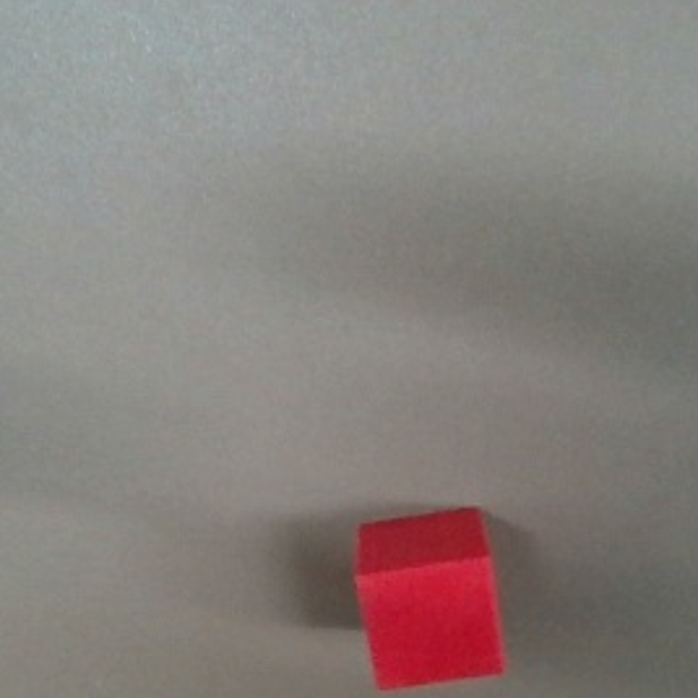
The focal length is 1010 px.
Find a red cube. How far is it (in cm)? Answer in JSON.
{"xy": [420, 566], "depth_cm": 23.7}
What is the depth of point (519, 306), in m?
0.253
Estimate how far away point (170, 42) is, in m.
0.232
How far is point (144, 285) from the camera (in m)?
0.252
